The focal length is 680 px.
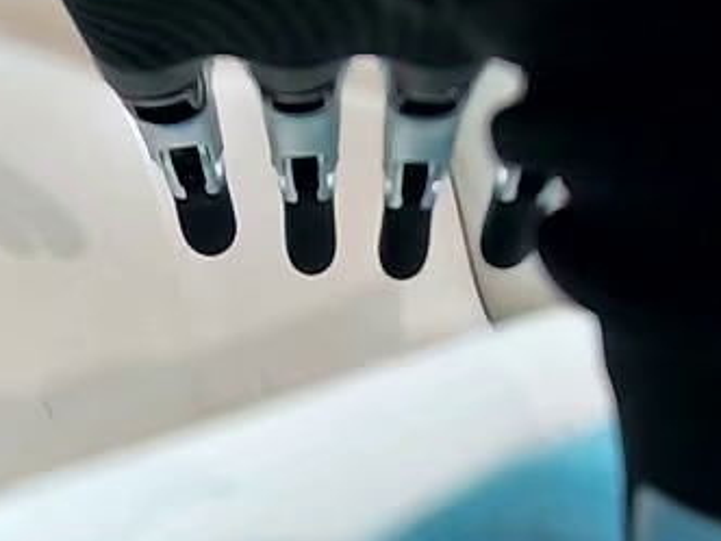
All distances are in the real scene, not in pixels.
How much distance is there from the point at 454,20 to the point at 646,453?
4.4 cm

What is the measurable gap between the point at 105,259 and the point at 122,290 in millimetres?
13

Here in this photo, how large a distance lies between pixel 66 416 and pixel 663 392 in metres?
0.25

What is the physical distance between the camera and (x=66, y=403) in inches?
10.21

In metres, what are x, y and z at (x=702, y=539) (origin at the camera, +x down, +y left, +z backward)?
(0.024, -0.031, -0.056)

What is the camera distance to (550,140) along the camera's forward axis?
2.33 inches

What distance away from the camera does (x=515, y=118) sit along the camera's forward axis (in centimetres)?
6.3

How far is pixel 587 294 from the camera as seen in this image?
0.06 metres

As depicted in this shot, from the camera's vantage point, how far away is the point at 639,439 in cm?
5.9

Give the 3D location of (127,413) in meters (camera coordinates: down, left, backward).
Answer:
(0.058, 0.093, -0.274)

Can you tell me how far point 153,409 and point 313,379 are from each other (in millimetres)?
87

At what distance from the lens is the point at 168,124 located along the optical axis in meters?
0.14

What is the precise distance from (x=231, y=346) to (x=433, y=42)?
0.820 ft

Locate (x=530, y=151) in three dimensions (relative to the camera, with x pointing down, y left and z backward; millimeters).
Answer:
(-11, -15, -63)

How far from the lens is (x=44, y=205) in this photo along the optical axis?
0.909ft

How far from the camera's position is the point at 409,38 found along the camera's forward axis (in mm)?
83

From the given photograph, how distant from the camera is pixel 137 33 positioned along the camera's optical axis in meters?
0.09
